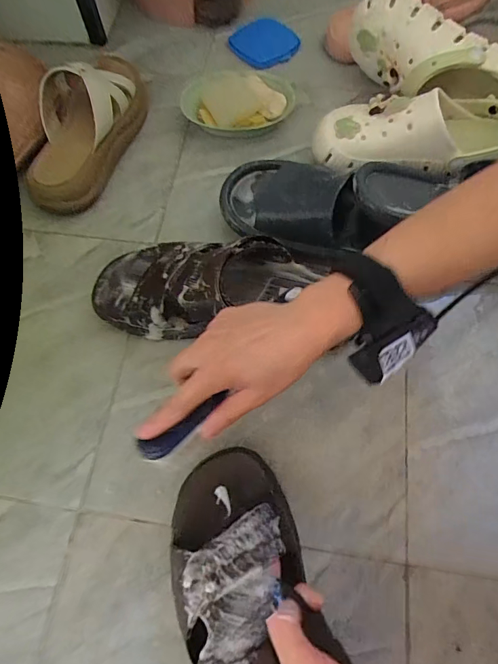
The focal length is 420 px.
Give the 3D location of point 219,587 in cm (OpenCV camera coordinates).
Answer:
(-2.2, 18.7, 30.4)

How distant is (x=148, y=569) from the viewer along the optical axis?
0.370 m

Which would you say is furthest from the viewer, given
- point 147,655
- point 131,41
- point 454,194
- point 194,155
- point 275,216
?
point 131,41

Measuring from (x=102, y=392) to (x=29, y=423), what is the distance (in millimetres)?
77

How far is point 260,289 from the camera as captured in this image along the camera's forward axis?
1.490ft

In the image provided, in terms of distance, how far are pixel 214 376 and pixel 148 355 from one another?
17.3 centimetres

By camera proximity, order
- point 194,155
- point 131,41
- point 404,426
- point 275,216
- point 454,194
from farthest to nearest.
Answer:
point 131,41 → point 194,155 → point 275,216 → point 404,426 → point 454,194

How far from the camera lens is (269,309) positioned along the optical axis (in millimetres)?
329

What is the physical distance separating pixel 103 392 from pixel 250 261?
0.211m

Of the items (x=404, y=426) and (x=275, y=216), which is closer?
(x=404, y=426)

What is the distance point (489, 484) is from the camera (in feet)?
1.303

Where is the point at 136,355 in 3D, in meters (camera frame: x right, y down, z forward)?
(-0.122, 0.025, 0.452)

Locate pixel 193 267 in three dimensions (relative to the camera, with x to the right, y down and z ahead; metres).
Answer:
(-0.054, -0.062, 0.402)

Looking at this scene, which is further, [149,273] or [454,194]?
[149,273]

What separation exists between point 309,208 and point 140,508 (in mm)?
352

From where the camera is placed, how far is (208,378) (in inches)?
11.83

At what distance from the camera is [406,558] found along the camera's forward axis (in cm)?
37.0

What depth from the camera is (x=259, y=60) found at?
25.04 inches

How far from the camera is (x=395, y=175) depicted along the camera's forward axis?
1.531 ft

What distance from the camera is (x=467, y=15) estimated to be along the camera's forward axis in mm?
607

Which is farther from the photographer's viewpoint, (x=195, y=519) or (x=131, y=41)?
(x=131, y=41)

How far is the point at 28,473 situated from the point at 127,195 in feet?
1.141

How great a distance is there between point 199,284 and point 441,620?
0.357m
